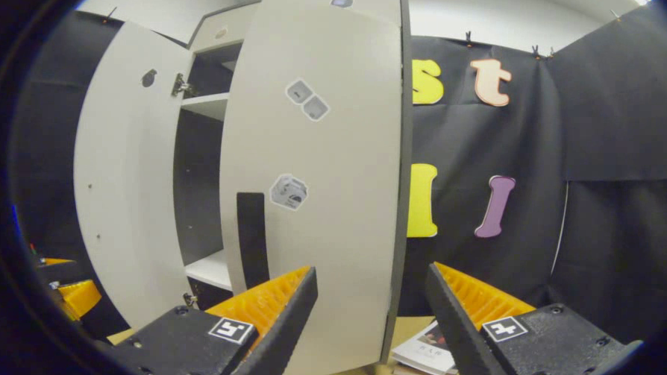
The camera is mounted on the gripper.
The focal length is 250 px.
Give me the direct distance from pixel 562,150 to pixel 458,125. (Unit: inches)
19.9 in.

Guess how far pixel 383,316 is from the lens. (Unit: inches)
15.3 in.

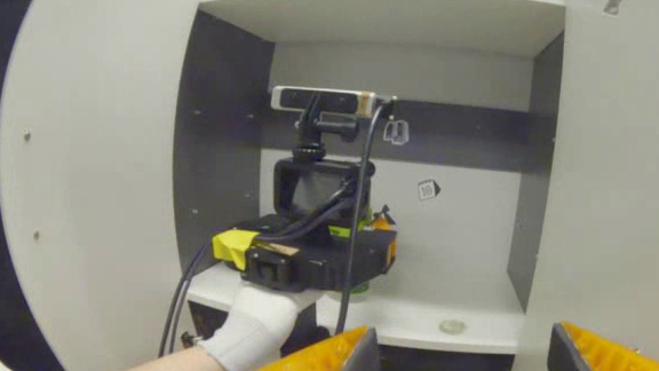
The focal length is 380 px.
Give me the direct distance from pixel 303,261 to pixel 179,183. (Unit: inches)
11.5 in.

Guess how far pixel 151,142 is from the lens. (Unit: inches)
17.1 in.

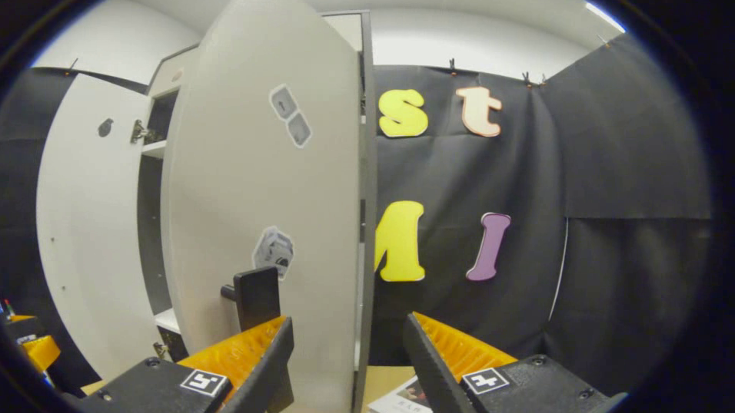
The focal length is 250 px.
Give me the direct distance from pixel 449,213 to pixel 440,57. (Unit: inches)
31.5 in.

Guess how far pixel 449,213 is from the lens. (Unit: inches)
33.0 in.

